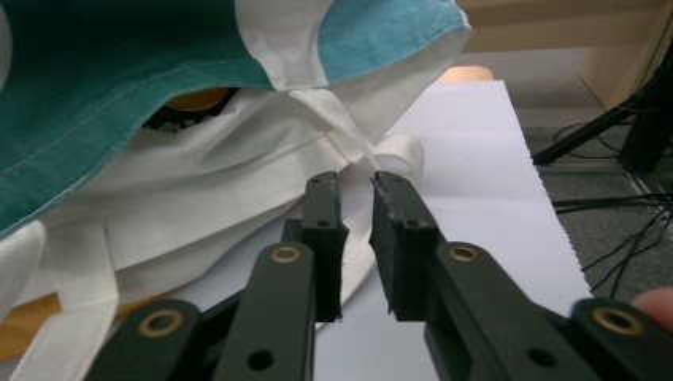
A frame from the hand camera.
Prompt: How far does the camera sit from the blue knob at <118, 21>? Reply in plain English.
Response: No blue knob in view, so I can't say.

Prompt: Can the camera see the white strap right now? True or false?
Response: True.

